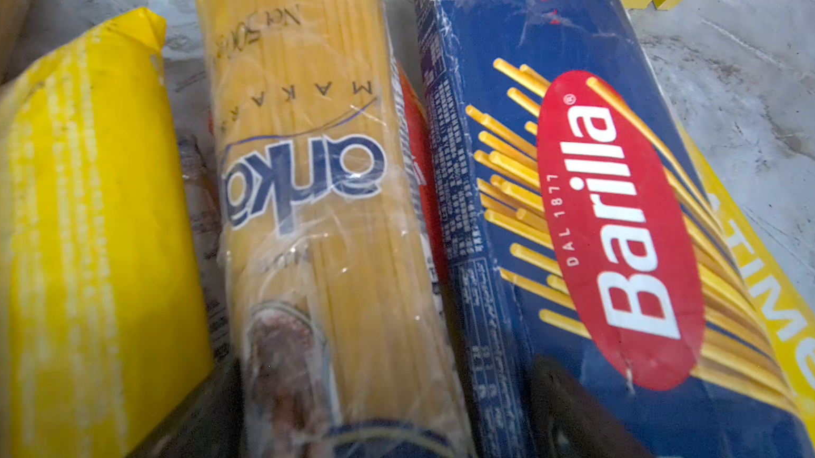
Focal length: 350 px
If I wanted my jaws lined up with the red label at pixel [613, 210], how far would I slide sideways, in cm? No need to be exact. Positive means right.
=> +7
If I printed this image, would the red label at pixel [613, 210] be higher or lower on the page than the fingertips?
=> Higher
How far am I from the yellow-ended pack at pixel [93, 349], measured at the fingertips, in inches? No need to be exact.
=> 3
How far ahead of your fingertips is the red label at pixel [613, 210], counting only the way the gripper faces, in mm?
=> 27
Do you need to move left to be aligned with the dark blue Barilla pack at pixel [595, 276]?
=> No
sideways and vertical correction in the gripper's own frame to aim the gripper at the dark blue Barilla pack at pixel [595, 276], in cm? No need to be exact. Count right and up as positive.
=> +6, +2
